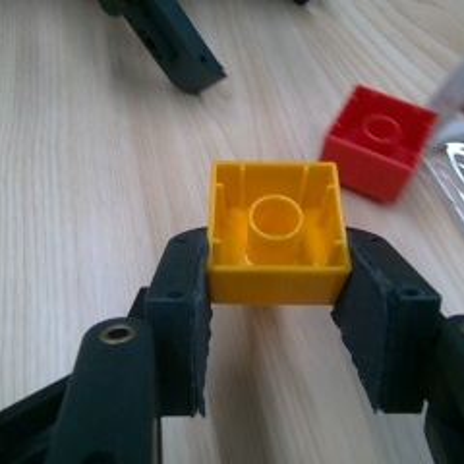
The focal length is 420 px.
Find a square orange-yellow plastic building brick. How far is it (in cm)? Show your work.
Location: (277, 238)
Endpoints: (278, 163), (278, 304)
Apparent size = 304 - 163 = 141 px
Actual size ≈ 3.3 cm
Depth = focal length * actual size / apparent size = 420 * 3.3 / 141 = 9.8 cm
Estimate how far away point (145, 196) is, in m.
0.154
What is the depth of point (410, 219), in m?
0.151
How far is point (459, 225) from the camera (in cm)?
15.0
